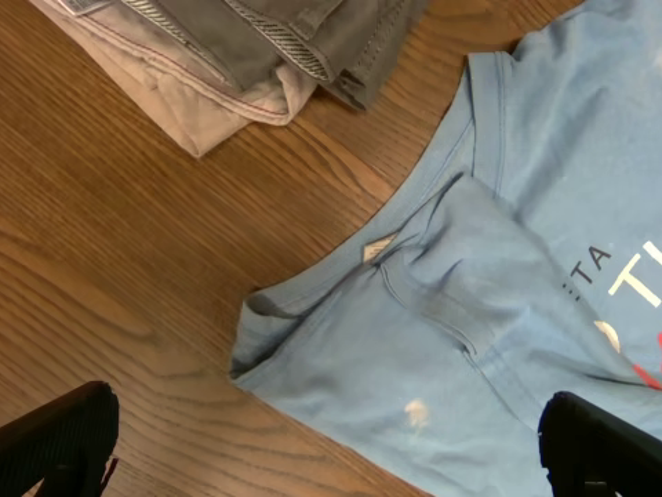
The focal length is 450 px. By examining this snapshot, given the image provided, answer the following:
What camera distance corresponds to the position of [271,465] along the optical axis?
0.283m

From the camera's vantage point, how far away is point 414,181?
0.276 m

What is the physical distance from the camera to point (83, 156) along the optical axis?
0.275 meters

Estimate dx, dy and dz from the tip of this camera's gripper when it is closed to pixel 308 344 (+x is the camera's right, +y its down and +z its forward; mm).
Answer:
(-13, 24, 178)

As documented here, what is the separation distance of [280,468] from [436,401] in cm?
10.8

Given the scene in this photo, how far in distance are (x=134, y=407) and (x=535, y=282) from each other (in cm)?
26.2

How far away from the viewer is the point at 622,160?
0.274 meters

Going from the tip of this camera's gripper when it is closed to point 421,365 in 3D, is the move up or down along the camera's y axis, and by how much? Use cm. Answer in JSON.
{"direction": "down", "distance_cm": 3.8}

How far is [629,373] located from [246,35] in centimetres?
29.7

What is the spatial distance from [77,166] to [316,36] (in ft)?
0.584

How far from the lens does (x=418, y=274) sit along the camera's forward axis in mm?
273

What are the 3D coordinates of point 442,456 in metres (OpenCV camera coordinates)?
(0.070, 0.130, 0.279)

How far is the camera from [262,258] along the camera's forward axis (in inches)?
10.95

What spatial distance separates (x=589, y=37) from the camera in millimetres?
264

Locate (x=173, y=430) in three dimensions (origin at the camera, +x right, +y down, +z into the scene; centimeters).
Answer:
(-10.0, 11.5, 28.2)

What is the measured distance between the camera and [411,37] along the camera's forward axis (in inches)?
10.74

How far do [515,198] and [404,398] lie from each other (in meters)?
0.142

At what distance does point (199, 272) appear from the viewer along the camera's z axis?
27.8cm

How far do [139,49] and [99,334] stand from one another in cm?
17.2

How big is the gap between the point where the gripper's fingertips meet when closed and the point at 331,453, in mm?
211

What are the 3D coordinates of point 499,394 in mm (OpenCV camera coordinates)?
(105, 90, 276)

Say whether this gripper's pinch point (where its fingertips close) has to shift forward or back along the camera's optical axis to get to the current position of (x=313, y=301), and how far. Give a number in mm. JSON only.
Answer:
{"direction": "forward", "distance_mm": 182}
